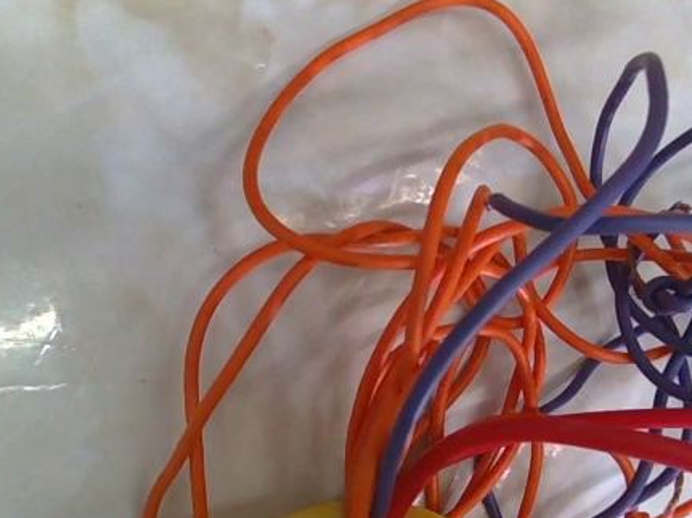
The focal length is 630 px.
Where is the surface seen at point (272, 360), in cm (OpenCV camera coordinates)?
(-1.1, 1.5, 9.0)

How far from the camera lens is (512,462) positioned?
10.1 cm

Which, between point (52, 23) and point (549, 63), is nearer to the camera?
point (52, 23)

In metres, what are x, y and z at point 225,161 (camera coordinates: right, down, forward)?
(-0.017, -0.013, 0.089)

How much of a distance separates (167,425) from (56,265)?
2.6cm

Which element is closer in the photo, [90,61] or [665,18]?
[90,61]

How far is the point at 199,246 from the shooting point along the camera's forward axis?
0.287 feet

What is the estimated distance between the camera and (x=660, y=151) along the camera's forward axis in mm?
109

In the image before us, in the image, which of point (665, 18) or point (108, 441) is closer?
point (108, 441)

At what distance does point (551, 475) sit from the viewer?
103 mm

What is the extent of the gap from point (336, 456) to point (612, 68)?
0.078 meters

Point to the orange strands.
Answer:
(403, 242)

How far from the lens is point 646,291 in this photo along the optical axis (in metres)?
0.100

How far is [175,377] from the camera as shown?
86 millimetres

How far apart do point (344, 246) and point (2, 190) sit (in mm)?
45

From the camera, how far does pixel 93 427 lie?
0.273 feet

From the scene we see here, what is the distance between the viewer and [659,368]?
4.30 inches

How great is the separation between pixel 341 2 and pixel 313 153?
0.022 m

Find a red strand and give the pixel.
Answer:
(660,443)
